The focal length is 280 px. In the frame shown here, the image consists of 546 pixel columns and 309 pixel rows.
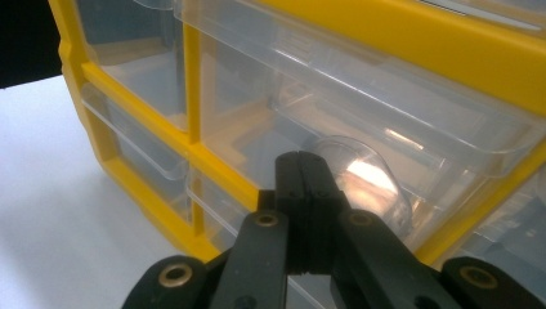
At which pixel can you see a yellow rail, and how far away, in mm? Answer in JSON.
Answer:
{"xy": [213, 170], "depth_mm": 150}

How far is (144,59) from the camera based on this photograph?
0.530 ft

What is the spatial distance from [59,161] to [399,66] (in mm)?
326

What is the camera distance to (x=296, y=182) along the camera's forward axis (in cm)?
8.7

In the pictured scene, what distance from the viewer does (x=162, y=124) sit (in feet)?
0.552

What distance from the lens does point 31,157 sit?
0.279 meters

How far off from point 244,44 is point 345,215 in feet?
0.214

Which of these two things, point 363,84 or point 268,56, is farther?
point 268,56

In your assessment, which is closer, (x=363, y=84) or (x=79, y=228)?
(x=363, y=84)

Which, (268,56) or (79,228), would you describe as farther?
(79,228)

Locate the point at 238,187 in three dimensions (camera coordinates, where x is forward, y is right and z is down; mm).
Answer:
(137, -16, 16)

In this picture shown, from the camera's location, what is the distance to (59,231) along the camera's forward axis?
23.0cm

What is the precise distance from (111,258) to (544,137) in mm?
259

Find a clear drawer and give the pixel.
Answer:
[361, 121]

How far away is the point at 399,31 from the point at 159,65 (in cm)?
13.2

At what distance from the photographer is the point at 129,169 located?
255 mm

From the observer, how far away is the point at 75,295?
197 mm

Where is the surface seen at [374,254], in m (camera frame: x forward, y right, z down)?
(0.060, 0.022, 0.021)

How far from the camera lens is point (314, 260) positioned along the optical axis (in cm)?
8.0
